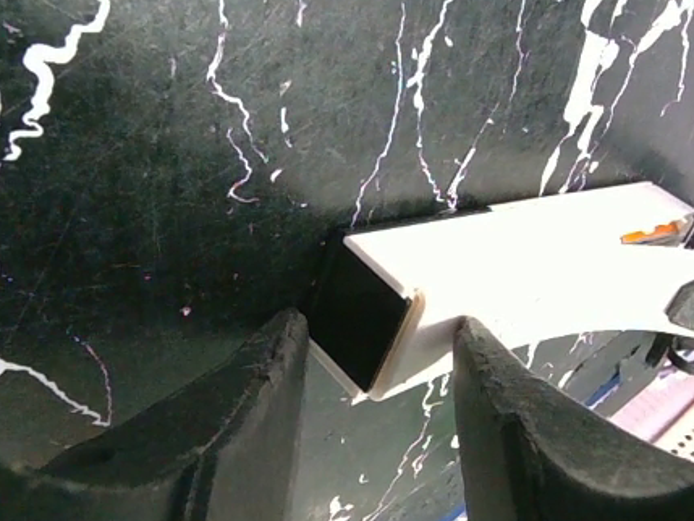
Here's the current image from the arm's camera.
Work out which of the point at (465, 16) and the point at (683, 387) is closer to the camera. point at (465, 16)
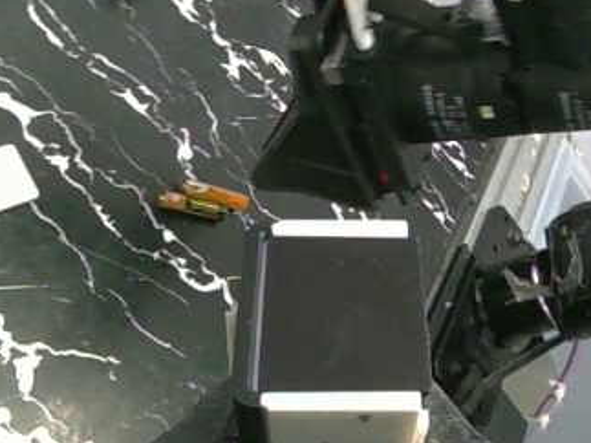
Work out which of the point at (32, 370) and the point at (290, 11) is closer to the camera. point at (32, 370)
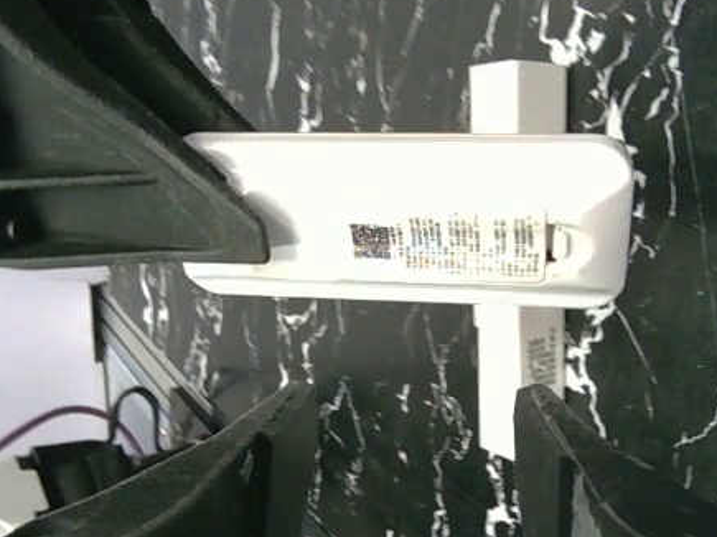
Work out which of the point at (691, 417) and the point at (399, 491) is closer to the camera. point at (691, 417)
